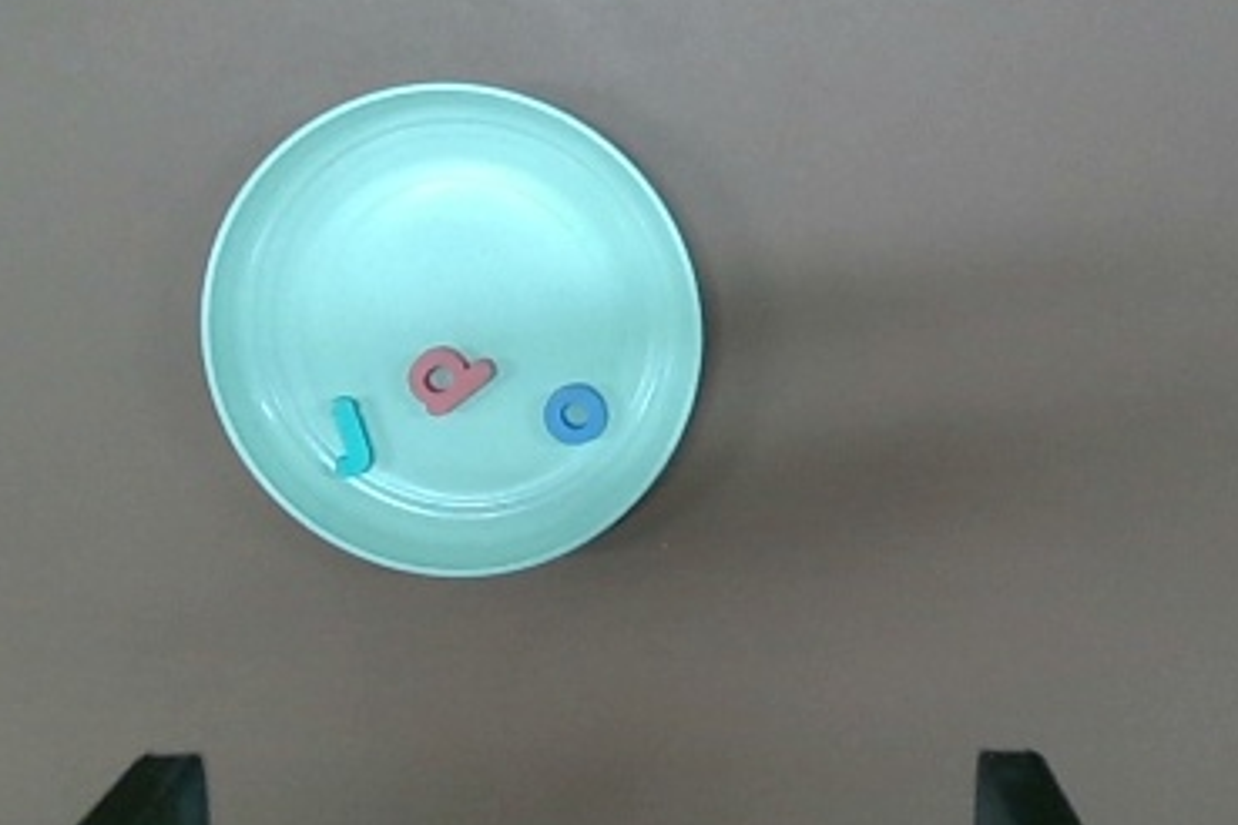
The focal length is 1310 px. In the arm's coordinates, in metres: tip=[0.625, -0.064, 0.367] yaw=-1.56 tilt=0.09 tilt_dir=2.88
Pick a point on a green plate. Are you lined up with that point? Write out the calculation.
Green plate: pixel (461, 223)
Going straight down, the gripper lands at: (674, 286)
Offset right in the image ≈ -0.087 m
Offset up in the image ≈ 0.025 m
Image right, in the arm's axes = (cos(yaw), sin(yaw)) = (cos(-1.56), sin(-1.56)) = (0.011, -1.000)
Image up, in the arm's axes = (-sin(yaw), cos(yaw)) = (1.000, 0.011)
Move = offset right * image right + offset up * image up = -0.087 * (0.011, -1.000) + 0.025 * (1.000, 0.011) = (0.024, 0.087) m
New position = tip + move = (0.625, -0.064) + (0.024, 0.087) = (0.649, 0.023) m
Distance to move = sqrt(0.024^2 + 0.087^2) = 0.090 m
Lined up (within 0.02 m)? 0.090 >= 0.02, so no
